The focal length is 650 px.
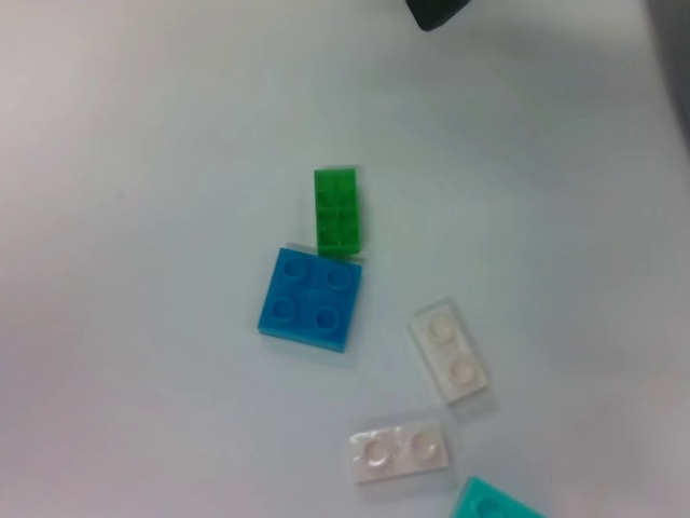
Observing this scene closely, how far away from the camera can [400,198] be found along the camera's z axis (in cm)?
25.3

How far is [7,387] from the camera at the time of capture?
22.6 cm

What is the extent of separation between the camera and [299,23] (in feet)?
0.921

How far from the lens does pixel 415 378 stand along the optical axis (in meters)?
0.229

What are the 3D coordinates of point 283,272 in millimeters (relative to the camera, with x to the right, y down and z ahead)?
(-25, 4, 231)

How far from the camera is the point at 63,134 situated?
0.260m

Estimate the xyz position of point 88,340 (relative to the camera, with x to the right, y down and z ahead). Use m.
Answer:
(-0.093, 0.027, 0.232)

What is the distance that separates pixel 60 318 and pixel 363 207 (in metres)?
0.117

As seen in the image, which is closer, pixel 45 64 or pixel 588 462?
pixel 588 462

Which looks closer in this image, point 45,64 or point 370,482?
point 370,482

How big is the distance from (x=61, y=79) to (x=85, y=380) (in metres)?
0.126

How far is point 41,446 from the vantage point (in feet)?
0.718

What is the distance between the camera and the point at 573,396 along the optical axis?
0.228 meters

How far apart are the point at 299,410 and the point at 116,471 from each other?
0.062 meters

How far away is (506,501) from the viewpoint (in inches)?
8.18

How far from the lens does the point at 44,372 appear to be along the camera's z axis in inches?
8.96

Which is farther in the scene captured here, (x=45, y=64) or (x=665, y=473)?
(x=45, y=64)

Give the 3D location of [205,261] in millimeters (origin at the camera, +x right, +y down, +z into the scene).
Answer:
(-55, 0, 243)

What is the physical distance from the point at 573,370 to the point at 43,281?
0.631 feet

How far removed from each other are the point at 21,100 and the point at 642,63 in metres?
0.254

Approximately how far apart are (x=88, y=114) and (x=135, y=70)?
1.05 inches
